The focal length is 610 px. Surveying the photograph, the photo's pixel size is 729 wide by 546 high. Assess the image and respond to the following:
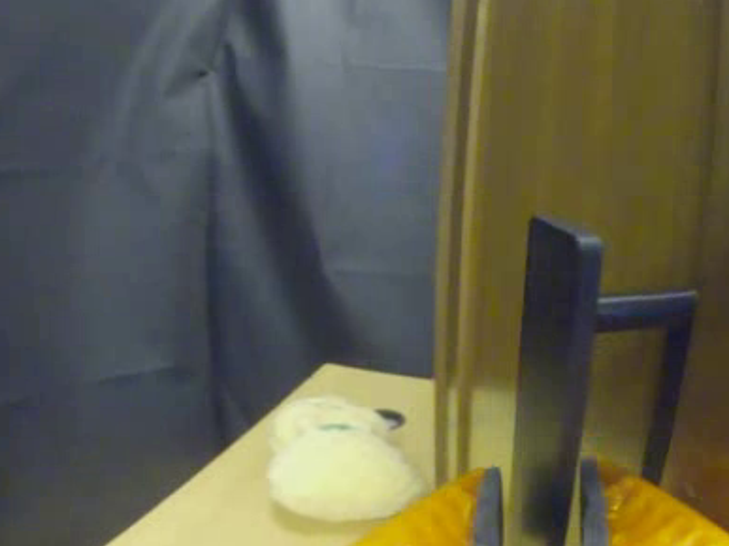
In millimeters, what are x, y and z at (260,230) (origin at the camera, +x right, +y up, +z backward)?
(-214, 91, -1223)

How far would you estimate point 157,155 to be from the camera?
1.159 metres

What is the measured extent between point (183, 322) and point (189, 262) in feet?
0.472

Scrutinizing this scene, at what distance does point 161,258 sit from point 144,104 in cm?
34.8

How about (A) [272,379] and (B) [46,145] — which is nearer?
(B) [46,145]

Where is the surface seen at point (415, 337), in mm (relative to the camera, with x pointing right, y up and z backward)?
(94, -144, -1166)

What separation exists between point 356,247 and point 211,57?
0.541 meters

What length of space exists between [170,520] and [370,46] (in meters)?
0.966

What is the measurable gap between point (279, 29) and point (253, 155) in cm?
29.1

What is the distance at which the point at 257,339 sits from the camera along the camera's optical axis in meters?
1.280

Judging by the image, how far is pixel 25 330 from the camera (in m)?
0.963

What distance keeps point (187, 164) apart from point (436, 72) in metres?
0.549

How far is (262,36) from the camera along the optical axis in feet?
3.713

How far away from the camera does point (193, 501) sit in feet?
2.051

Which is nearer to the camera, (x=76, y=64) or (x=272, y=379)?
(x=76, y=64)

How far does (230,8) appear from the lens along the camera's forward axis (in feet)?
3.754

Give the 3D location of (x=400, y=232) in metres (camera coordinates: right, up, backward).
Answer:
(0.067, 0.086, -1.129)

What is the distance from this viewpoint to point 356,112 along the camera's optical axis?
1.111m

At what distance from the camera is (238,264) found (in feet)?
4.122

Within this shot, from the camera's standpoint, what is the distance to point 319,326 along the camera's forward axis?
4.025 ft
